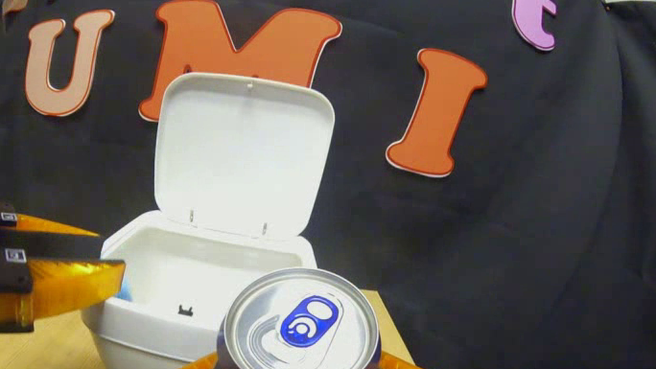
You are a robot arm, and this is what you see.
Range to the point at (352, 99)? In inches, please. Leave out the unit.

22.0

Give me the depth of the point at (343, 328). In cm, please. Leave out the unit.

10.5

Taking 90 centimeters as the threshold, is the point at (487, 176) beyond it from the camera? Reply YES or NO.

NO

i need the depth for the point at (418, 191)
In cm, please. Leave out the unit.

64.6

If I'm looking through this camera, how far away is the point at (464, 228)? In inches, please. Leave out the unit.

27.3

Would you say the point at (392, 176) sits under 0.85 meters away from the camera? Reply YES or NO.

YES

